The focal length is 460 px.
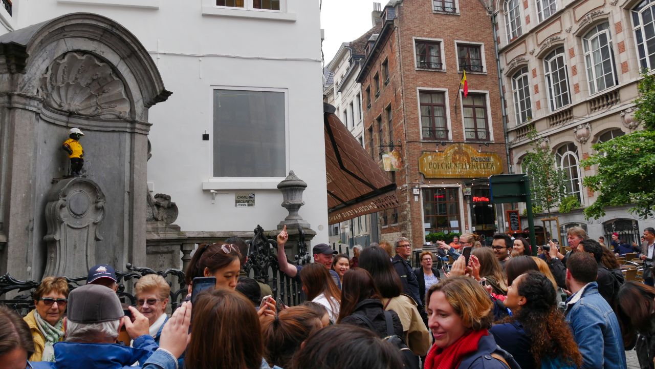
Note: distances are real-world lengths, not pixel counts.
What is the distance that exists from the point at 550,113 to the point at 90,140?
21090 millimetres

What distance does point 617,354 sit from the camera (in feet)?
10.4

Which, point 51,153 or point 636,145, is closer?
point 51,153

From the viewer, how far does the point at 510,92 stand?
2562 cm

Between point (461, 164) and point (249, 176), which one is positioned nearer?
point (249, 176)

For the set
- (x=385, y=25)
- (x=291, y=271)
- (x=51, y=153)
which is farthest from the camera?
(x=385, y=25)

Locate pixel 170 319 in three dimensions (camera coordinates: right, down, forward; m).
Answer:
(-0.73, 0.62, 2.15)

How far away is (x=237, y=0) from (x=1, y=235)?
266 inches

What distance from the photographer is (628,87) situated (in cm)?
1842

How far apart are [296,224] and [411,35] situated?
1891cm

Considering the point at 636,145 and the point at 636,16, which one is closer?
the point at 636,145

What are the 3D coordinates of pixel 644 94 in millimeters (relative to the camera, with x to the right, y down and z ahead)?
(8930, -2530, 13062)

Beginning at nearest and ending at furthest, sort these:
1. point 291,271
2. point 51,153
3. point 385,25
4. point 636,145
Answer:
point 291,271 → point 51,153 → point 636,145 → point 385,25

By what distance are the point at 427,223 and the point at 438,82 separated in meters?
7.72

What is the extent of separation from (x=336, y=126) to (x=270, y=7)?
3.38 meters

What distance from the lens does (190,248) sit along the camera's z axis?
8656mm

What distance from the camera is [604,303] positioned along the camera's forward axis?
129 inches

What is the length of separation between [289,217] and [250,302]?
7.43 metres

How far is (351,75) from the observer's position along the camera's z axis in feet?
121

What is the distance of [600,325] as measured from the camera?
10.3 ft

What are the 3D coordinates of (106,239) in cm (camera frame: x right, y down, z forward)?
(-368, 91, 773)

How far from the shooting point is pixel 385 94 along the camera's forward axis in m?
28.2

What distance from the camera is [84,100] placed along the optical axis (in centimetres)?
790
